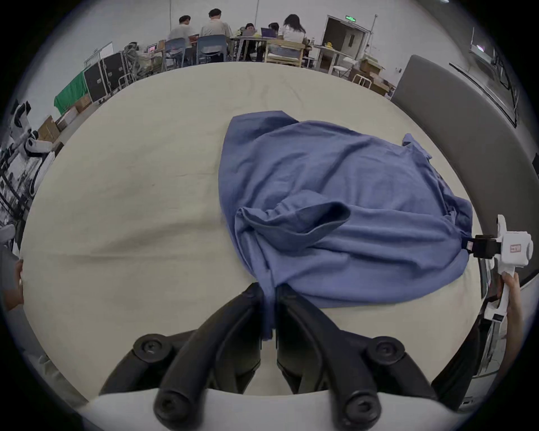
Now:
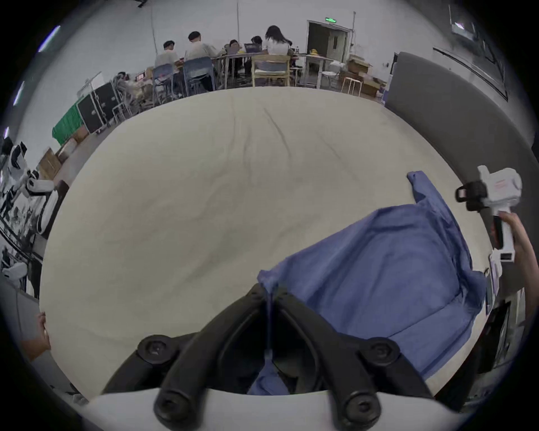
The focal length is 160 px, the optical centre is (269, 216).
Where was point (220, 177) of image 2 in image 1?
[242, 109]
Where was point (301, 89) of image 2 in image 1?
[313, 71]
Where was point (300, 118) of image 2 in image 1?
[314, 88]
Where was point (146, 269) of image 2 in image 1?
[148, 173]
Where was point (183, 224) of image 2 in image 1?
[200, 135]
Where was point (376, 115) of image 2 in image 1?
[382, 104]
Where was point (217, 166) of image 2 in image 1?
[238, 103]
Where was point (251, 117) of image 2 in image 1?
[268, 80]
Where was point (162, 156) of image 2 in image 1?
[179, 97]
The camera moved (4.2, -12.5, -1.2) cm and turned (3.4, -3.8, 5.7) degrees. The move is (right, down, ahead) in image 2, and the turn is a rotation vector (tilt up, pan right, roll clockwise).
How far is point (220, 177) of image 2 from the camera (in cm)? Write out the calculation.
In image 1: (242, 109)
Lens distortion: too large to triangulate
Depth by eye ≈ 32.3 cm
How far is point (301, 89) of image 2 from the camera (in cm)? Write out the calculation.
In image 1: (313, 71)
Lens distortion: too large to triangulate
Depth by eye ≈ 78.9 cm
